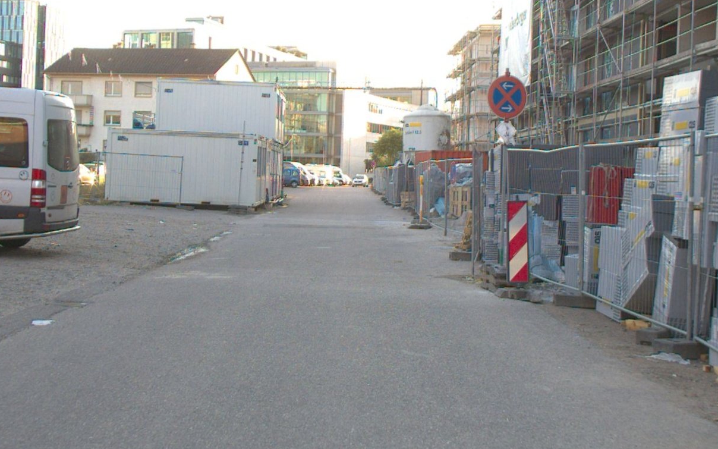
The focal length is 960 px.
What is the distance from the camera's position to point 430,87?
56662 mm

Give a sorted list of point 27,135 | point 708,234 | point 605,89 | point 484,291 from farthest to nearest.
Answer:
1. point 605,89
2. point 27,135
3. point 484,291
4. point 708,234

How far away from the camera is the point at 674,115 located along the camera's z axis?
37.1ft

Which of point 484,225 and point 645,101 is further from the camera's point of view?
point 645,101

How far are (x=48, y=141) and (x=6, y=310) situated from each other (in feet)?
17.0

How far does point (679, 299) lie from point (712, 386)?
192 centimetres

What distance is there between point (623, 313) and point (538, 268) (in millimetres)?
3422

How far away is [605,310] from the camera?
38.5 ft

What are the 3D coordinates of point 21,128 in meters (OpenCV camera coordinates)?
(-5.39, -1.46, 15.25)

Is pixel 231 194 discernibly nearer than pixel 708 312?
No

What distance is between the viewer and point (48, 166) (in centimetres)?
1536

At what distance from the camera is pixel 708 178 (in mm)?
8812

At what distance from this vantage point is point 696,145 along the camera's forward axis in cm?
883

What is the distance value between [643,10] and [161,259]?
1917 cm

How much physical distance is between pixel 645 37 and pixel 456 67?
4766 cm

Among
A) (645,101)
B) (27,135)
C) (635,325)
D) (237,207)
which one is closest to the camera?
(635,325)

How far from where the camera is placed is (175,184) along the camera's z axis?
38.7 metres

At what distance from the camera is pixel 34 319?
1027 cm

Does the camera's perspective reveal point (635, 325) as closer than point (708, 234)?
No

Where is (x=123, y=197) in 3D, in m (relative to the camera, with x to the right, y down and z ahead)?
(-9.50, -1.04, 38.70)

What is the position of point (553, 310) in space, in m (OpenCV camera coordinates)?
(2.39, 1.00, 11.89)

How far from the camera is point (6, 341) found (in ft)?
29.6

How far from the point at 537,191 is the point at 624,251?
214 inches
